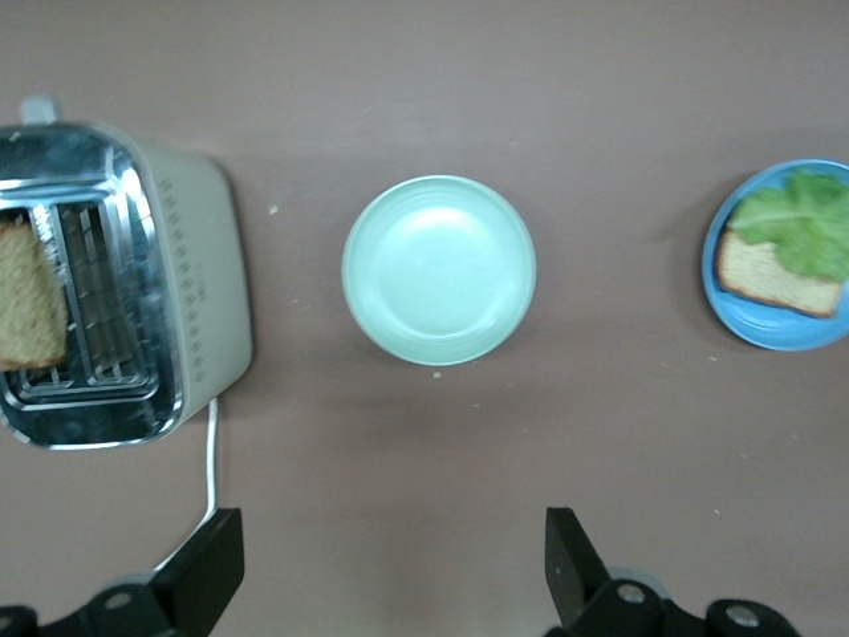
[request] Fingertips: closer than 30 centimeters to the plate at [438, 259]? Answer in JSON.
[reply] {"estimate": false}
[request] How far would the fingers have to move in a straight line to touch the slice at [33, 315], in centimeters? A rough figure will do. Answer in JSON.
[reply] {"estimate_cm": 37}
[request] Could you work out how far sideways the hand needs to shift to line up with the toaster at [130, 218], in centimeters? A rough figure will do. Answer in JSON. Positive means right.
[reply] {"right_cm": -21}
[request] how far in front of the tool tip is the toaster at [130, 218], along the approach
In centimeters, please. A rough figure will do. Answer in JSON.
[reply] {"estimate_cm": 22}
